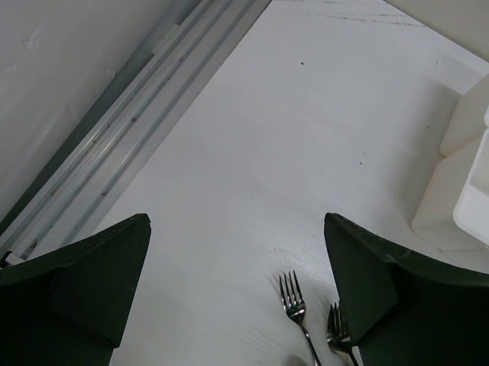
In this image, how far are the gripper's fingertips from the silver fork @ (294, 306)? Use cm. Roughly 25.4 cm.
In this image, how far are the gripper's fingertips from the dark fork @ (338, 335)? Use cm. Roughly 29.0 cm.
